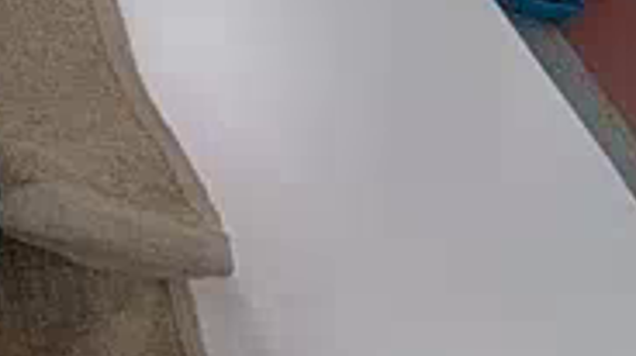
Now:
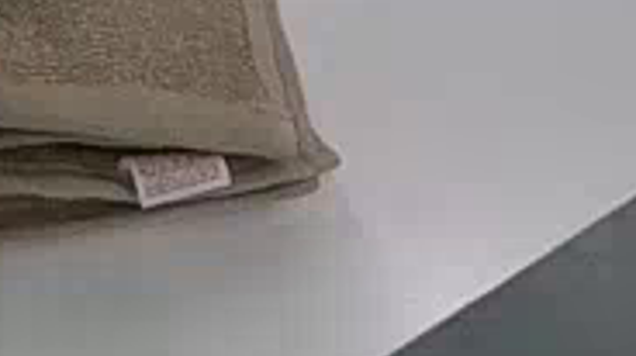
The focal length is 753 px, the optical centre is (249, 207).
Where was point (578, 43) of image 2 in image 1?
out of view
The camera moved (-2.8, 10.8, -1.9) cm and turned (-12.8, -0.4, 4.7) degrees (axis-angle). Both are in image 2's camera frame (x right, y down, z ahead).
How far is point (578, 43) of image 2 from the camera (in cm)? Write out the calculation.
Same point in image 1: out of view, so can't triangulate
Depth by eye ≈ 34.3 cm
